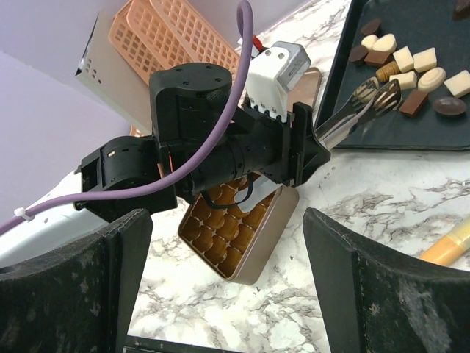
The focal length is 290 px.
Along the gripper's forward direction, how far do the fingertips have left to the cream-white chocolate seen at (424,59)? Roughly 0.315 metres.
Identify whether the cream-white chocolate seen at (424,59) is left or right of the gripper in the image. Hmm, right.
